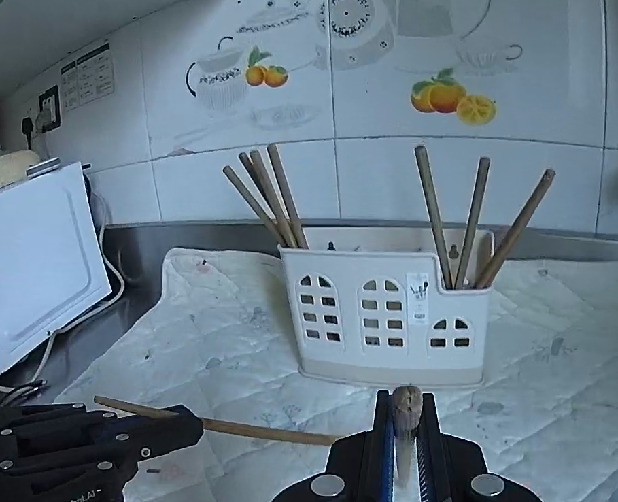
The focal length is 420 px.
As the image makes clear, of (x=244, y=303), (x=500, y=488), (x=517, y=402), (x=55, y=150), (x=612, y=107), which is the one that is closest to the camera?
(x=500, y=488)

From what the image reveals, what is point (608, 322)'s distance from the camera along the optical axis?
404mm

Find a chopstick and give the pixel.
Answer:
(265, 431)

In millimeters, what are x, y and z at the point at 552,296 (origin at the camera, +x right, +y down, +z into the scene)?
(285, 50, 432)

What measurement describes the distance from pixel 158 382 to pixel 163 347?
79 mm

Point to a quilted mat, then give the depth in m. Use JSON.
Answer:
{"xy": [605, 382], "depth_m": 0.326}

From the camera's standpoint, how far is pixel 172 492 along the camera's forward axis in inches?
11.65

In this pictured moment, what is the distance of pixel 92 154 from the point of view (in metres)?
0.726

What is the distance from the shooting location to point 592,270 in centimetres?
40.4

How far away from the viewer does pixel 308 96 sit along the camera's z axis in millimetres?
521

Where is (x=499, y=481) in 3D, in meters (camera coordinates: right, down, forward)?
(0.038, 0.047, 0.070)

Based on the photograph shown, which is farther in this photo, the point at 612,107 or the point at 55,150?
the point at 55,150

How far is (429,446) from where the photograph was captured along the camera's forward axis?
3.52 inches

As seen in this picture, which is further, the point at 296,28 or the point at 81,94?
the point at 81,94

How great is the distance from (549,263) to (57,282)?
718 millimetres

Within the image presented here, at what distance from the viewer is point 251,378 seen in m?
0.434

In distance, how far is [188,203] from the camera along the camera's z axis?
662 millimetres

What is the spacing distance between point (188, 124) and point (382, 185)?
1.034 feet

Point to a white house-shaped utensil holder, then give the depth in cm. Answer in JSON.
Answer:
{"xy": [394, 314], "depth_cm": 36.4}

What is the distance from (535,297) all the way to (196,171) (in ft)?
1.690

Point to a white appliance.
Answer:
(19, 265)
